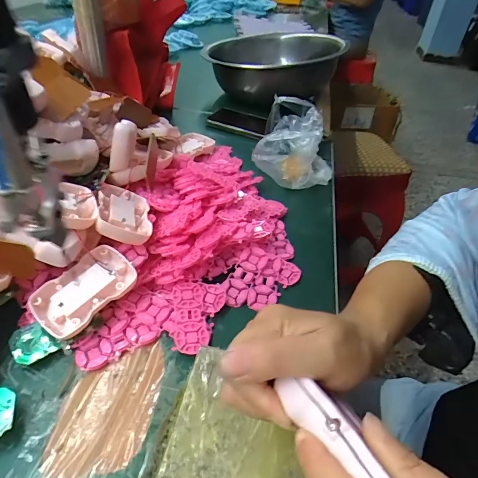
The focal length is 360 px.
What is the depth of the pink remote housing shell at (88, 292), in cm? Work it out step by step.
Edge pixels: (40, 325), (126, 258)
Physical size ~ 10.1 cm
Size in the image = sqrt((126 - 40)**2 + (325 - 258)**2) = 109 px
Distance = focal length * physical size / size in the image = 360 * 10.1 / 109 = 33.4 cm
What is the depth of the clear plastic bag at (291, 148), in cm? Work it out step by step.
Edge pixels: (291, 96), (291, 189)
Physical size ~ 14.3 cm
Size in the image = 189 - 96 = 93 px
Distance = focal length * physical size / size in the image = 360 * 14.3 / 93 = 55.4 cm
